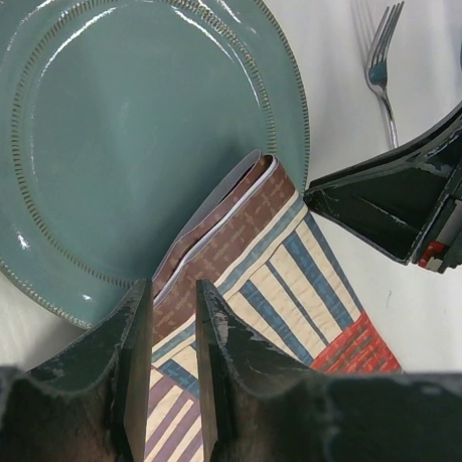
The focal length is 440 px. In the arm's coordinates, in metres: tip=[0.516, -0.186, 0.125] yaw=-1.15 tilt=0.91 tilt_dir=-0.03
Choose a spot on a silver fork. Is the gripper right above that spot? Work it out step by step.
Silver fork: at (377, 52)
Spot straight below the gripper: (82, 249)
Offset right in the picture ≈ 0.248 m
Offset up in the picture ≈ 0.143 m
Picture right, in the arm's axes = (cos(yaw), sin(yaw)) = (cos(-1.15), sin(-1.15)) = (0.408, -0.913)
Picture up, in the arm's axes = (-sin(yaw), cos(yaw)) = (0.913, 0.408)
Move = offset right × picture right + offset up × picture up = 0.248 × (0.408, -0.913) + 0.143 × (0.913, 0.408) = (0.232, -0.168) m
Target = tip + move = (0.516, -0.186) + (0.232, -0.168) = (0.748, -0.354) m
Length of the move = √(0.232² + (-0.168)²) = 0.286 m
Lined up (within 0.02 m)? 0.286 ≥ 0.02, so no
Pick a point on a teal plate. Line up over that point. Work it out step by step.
Teal plate: at (126, 85)
Spot straight below the gripper: (82, 249)
Offset right in the picture ≈ 0.027 m
Offset up in the picture ≈ 0.091 m
Picture right, in the arm's axes = (cos(yaw), sin(yaw)) = (cos(-1.15), sin(-1.15)) = (0.408, -0.913)
Picture up, in the arm's axes = (-sin(yaw), cos(yaw)) = (0.913, 0.408)
Move = offset right × picture right + offset up × picture up = 0.027 × (0.408, -0.913) + 0.091 × (0.913, 0.408) = (0.094, 0.012) m
Target = tip + move = (0.516, -0.186) + (0.094, 0.012) = (0.610, -0.174) m
Length of the move = √(0.094² + 0.012²) = 0.095 m
Already lined up (within 0.02 m)? 0.095 ≥ 0.02, so no
